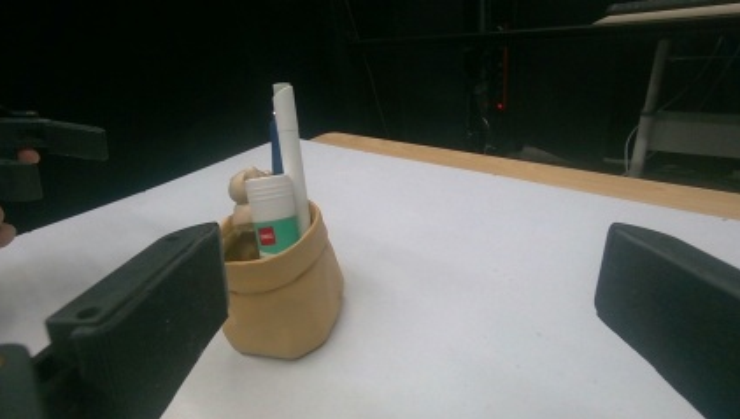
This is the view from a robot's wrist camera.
> i need the depth for the spot at 476,288
Depth: 27.0 cm.
> How far does the camera sit from the spot at 621,69?
I'd estimate 144.0 cm.
> What's the camera's distance to the spot at 495,93?
Roughly 200.2 cm.
> If I drew a straight line from the spot at 477,318 to the spot at 6,258, how long would it be?
47.6 cm or so.
> Pick the farther one: the spot at 477,318 or the spot at 169,277.
The farther one is the spot at 477,318.
> Find the depth of the spot at 725,349.
The depth is 6.3 cm.
> From the spot at 476,288, how far is the spot at 169,277?
Around 23.5 cm.
> Where along the depth axis is the spot at 6,258, counting from the camera?
39.7 cm, roughly.
